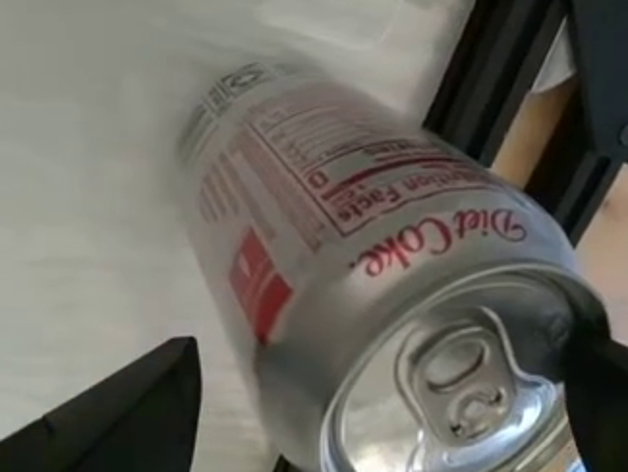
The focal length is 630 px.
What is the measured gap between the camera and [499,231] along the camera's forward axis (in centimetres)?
9.9

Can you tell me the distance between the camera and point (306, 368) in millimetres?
98

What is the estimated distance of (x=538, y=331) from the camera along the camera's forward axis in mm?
104

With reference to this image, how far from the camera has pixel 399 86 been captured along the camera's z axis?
0.211 meters

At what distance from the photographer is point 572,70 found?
0.680ft

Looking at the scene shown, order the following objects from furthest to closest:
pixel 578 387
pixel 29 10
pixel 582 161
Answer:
1. pixel 582 161
2. pixel 29 10
3. pixel 578 387

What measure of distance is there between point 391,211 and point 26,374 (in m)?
0.170

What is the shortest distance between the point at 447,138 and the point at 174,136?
90mm

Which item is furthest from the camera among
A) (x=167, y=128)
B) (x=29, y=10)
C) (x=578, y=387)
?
(x=167, y=128)

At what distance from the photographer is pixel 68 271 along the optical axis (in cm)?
20.7

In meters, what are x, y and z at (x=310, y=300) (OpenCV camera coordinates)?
(-0.001, 0.010, 0.101)

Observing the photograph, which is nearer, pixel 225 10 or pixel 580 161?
pixel 225 10

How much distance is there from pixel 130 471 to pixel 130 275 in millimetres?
145

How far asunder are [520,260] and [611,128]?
0.146m

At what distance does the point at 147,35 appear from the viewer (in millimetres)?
183

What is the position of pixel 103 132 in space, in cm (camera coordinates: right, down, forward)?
(-6.3, -3.1, 19.1)

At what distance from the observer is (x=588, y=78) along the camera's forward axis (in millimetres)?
205

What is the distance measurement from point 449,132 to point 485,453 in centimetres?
12.7

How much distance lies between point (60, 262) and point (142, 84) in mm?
64

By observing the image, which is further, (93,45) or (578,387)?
(93,45)

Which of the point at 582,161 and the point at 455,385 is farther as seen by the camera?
the point at 582,161

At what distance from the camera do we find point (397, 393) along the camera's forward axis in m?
0.100

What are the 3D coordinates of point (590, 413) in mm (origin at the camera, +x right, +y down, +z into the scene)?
(41, 26, 92)
